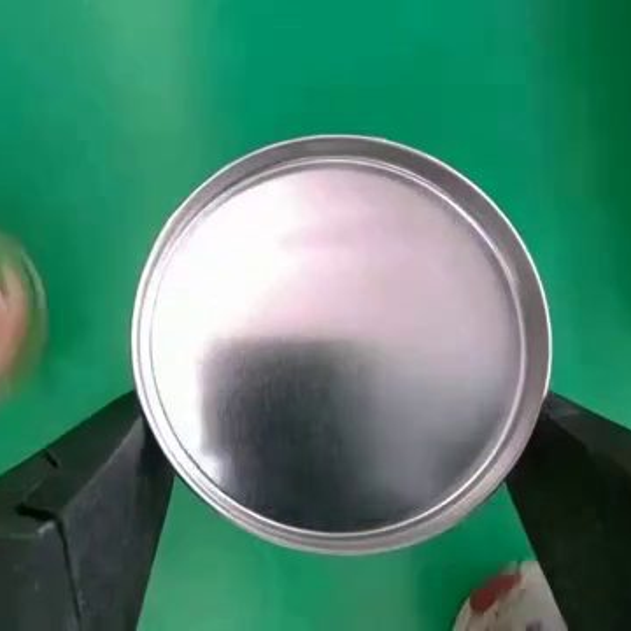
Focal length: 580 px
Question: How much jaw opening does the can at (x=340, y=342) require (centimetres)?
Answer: 6.9 centimetres wide.

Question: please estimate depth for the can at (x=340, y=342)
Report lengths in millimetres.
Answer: About 96 millimetres from the camera.

